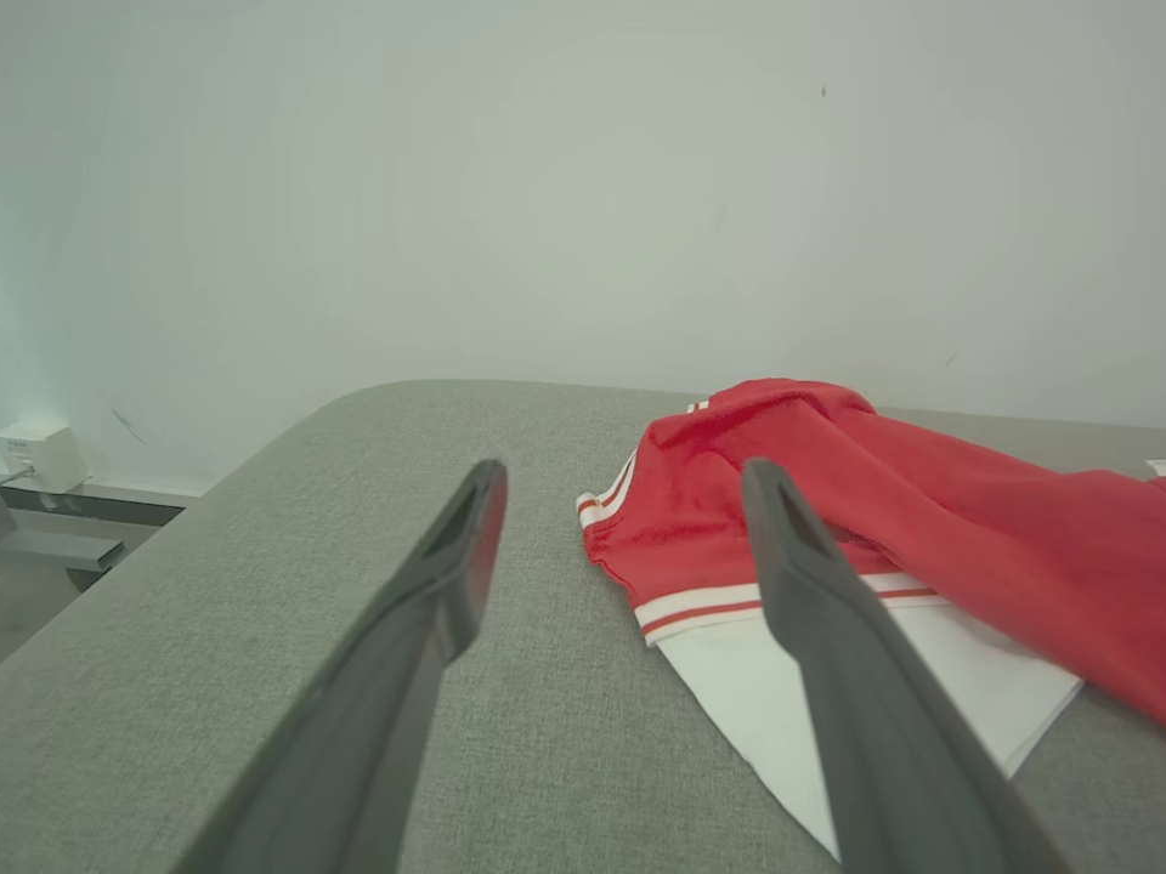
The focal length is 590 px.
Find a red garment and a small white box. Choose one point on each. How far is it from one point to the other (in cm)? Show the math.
Red garment: at (1142, 578), depth ~ 23.8 cm
Small white box: at (35, 444), depth ~ 75.9 cm
Gap across the image ~ 101.1 cm
Depth gap = 75.9 - 23.8 = 52.1 cm
Total distance = sqrt(gap across the image**2 + depth gap**2) = sqrt(101.1**2 + 52.1**2) = 113.7 cm
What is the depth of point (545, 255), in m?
0.62
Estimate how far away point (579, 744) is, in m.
0.22
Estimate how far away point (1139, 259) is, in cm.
56.6
